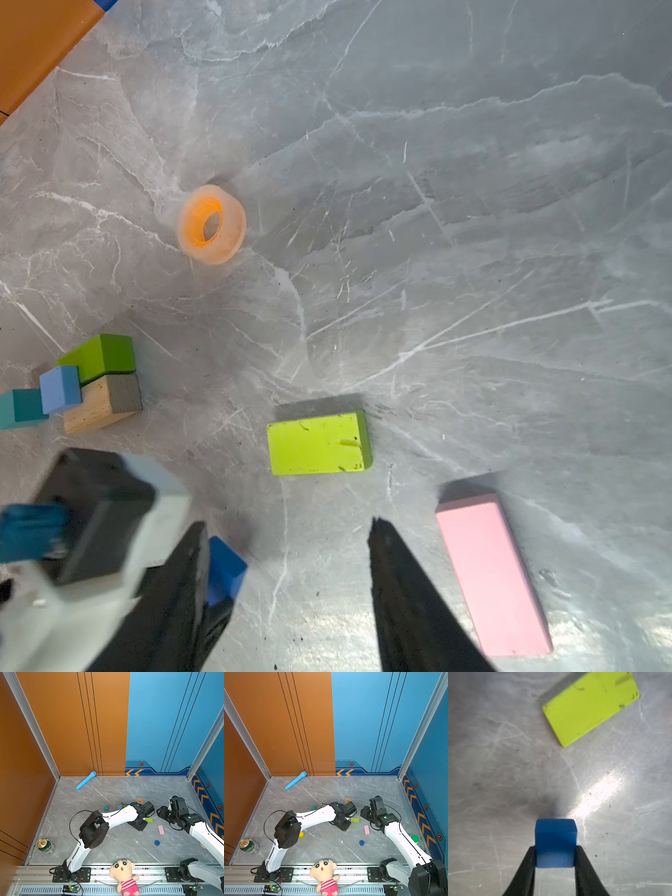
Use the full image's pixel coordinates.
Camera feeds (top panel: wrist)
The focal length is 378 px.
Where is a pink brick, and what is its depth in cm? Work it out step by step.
Pixel: (491, 575)
Edge pixels: (458, 582), (523, 559)
Apparent size = √((523 - 458)² + (582 - 559)²) = 69 px
Real size ≈ 3.1 cm
Depth = focal length × real size / apparent size = 378 × 3.1 / 69 = 17.0 cm
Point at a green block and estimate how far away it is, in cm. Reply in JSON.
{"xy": [102, 352], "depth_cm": 29.7}
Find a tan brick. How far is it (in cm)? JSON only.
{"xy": [102, 404], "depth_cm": 29.0}
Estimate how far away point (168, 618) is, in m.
0.065
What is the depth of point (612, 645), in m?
0.164
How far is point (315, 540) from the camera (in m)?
0.232
